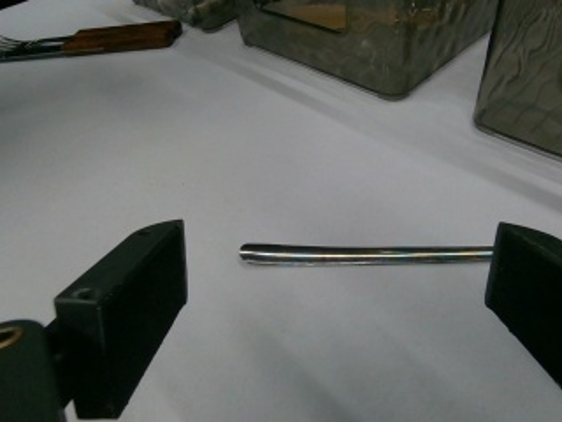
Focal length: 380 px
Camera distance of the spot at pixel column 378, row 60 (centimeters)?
The depth is 20.6 cm.
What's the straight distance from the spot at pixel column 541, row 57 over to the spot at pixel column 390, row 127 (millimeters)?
Estimated: 73 mm.
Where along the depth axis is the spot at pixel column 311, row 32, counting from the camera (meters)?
0.232 m.
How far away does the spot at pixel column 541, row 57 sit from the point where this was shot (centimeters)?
Around 14.9 cm.
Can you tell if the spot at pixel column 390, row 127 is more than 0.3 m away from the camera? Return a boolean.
false
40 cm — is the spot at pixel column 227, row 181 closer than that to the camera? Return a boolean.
true
